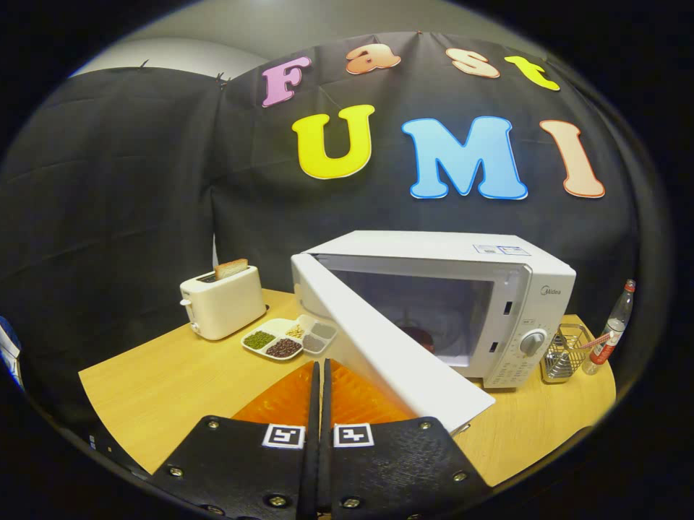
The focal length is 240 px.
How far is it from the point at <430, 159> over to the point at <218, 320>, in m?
roughly 0.778 metres
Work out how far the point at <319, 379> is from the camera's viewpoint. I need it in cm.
Roughly 11.6 centimetres from the viewpoint.
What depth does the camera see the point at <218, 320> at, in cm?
Somewhere near 50.0 centimetres.
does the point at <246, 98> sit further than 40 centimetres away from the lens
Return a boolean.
true
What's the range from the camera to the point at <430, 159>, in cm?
It's about 62.5 centimetres away.
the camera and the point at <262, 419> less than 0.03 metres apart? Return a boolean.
false
